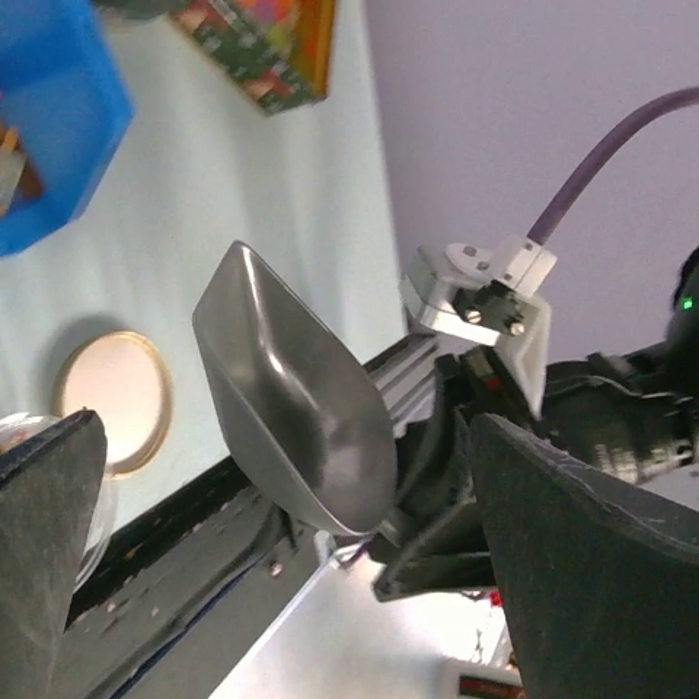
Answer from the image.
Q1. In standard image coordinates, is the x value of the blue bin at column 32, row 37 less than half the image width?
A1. Yes

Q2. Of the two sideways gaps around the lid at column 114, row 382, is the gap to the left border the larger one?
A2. No

